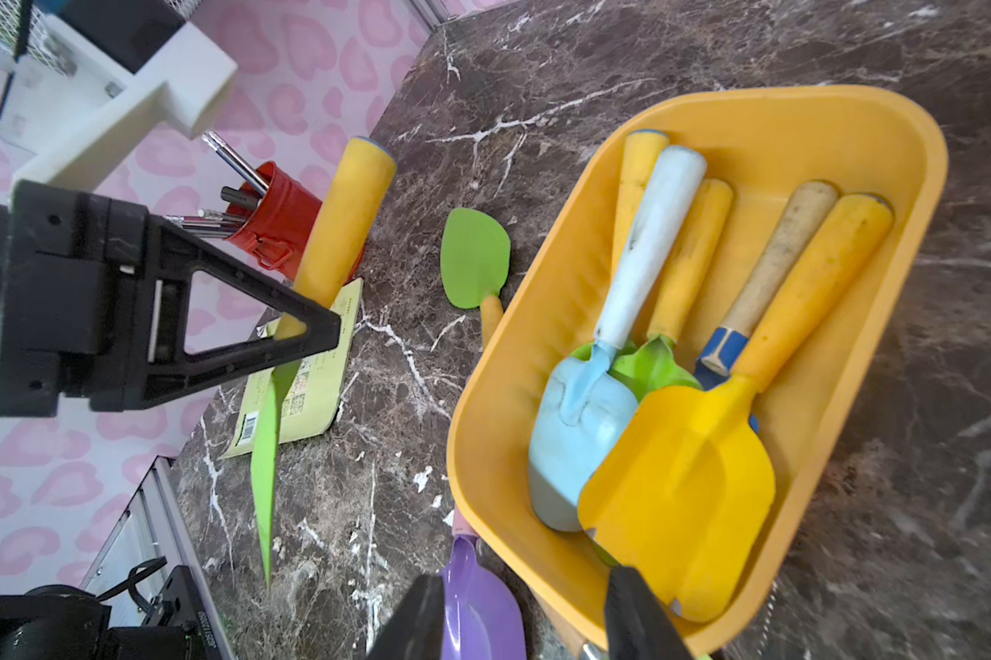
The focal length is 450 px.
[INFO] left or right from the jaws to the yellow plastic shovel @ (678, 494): Right
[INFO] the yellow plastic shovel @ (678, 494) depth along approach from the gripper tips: 0.088 m
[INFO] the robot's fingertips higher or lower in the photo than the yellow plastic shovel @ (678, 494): Lower
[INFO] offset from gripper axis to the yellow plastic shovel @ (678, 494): 0.071 m right, then 0.056 m down
